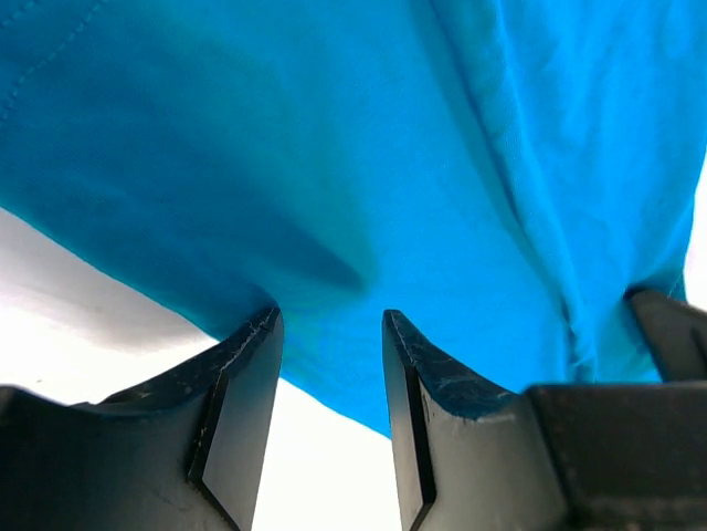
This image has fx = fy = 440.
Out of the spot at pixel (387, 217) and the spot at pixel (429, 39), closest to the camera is the spot at pixel (429, 39).
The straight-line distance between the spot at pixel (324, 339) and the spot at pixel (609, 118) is 0.145 metres.
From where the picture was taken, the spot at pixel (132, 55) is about 0.092 metres away.
